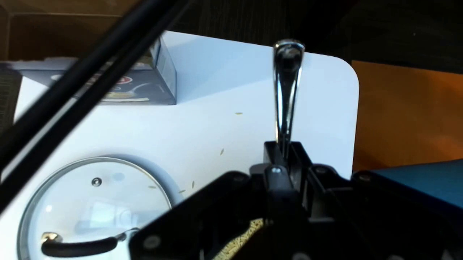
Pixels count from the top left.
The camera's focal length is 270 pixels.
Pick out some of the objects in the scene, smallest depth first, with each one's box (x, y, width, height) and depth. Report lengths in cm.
dark cardboard box: [0, 0, 176, 105]; 21.9 cm
glass pot lid: [18, 157, 153, 103]; 30.5 cm

